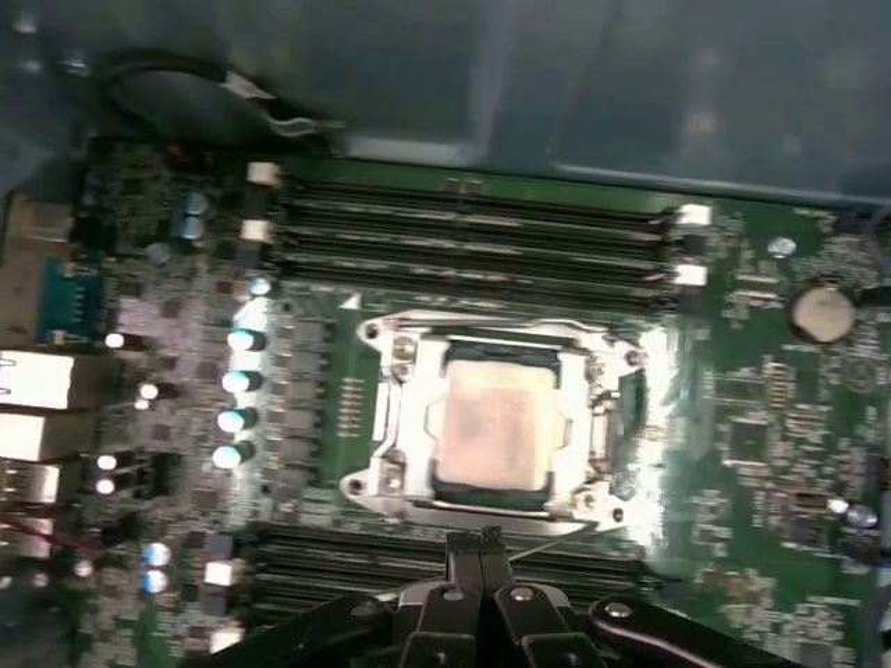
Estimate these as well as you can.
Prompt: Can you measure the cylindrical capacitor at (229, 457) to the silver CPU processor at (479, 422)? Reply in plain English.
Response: I'd say 0.09 m.

